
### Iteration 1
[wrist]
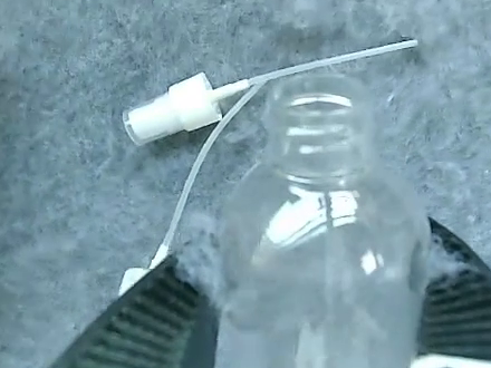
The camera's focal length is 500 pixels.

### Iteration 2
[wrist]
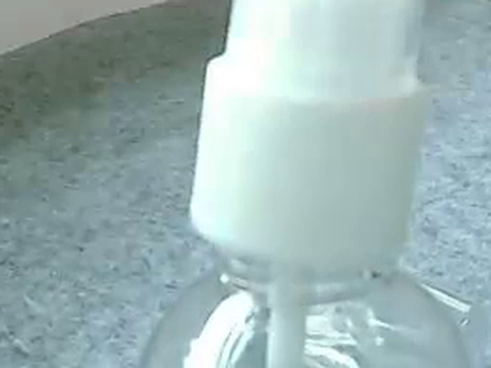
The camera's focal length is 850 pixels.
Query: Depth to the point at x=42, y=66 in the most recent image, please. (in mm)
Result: approx. 538 mm
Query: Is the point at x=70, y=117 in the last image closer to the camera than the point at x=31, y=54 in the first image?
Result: no
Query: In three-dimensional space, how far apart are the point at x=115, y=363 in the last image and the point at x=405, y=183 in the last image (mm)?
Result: approx. 230 mm
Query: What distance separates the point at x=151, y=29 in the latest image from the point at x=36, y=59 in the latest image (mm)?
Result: approx. 90 mm
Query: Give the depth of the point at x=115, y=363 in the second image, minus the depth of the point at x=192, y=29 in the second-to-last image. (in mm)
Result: 68 mm
